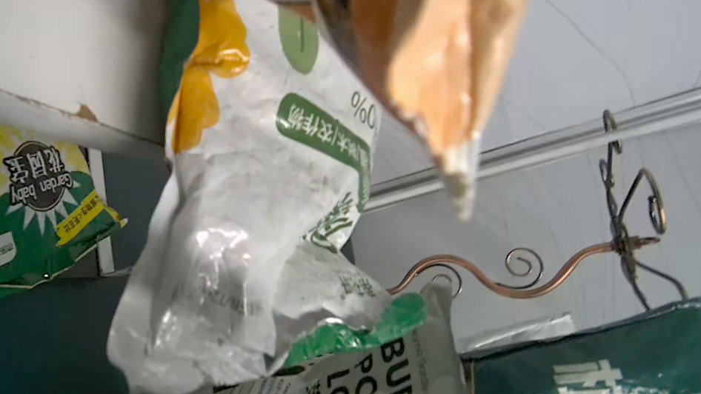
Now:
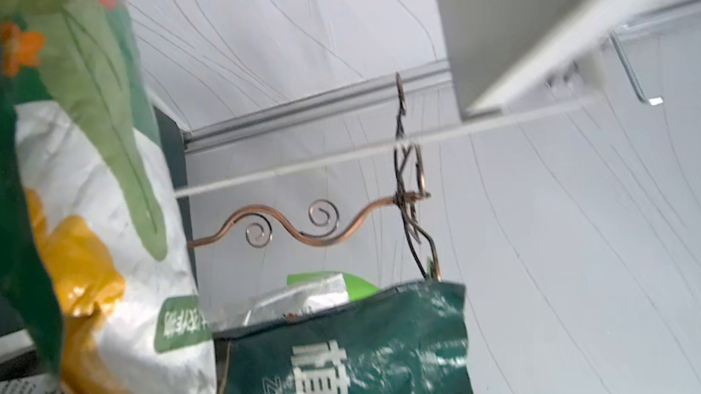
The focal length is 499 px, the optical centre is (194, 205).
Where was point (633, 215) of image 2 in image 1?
out of view
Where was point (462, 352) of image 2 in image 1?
out of view
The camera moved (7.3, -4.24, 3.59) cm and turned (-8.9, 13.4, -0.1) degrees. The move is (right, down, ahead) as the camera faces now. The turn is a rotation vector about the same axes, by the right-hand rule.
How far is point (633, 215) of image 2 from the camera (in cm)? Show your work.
Same point in image 1: out of view, so can't triangulate
Depth by eye ≈ 64.0 cm
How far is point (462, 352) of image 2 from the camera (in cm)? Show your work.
Same point in image 1: out of view, so can't triangulate
Depth by eye ≈ 29.8 cm
